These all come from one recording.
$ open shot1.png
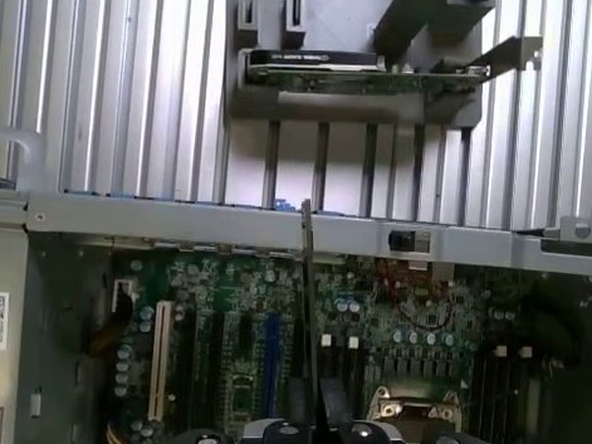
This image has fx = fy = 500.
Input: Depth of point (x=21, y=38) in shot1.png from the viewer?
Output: 15.1 inches.
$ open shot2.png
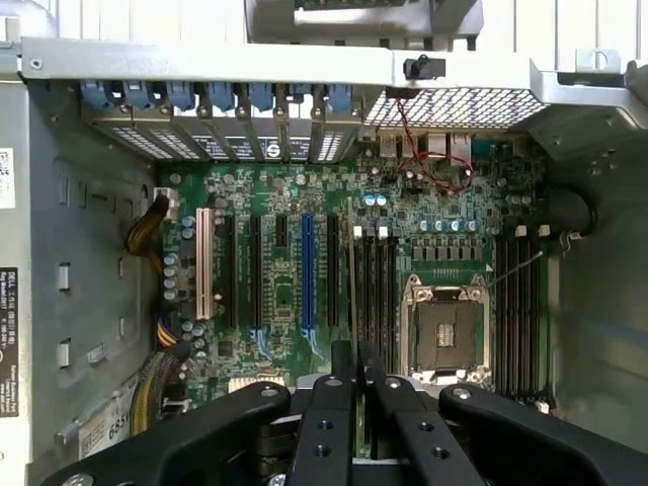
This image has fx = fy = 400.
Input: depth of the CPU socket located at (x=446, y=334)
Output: 13.2 inches.
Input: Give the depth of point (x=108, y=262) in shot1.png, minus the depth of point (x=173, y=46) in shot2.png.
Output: 7.2 inches.
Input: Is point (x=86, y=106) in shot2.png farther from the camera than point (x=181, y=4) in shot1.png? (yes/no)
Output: No.
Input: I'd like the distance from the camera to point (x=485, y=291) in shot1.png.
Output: 15.6 inches.
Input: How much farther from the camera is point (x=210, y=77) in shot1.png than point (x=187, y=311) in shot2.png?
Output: 3.3 inches.
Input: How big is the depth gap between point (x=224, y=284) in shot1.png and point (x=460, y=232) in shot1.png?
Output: 5.3 inches.
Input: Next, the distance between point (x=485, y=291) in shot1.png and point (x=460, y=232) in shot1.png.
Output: 7.1 inches.
